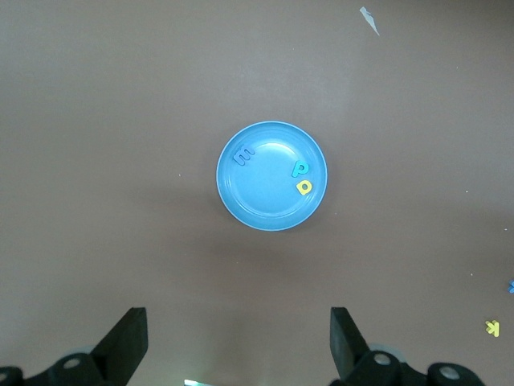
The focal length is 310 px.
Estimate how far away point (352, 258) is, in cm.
60.8
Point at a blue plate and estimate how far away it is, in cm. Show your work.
Location: (265, 202)
Opposite edges: (216, 176), (327, 176)
Span in pixels = 327 - 216 = 111 px
True span ≈ 19.8 cm
Depth = focal length · true span / span in pixels = 310 · 19.8 / 111 = 55.3 cm
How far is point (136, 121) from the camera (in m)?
0.567
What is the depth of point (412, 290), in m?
0.619
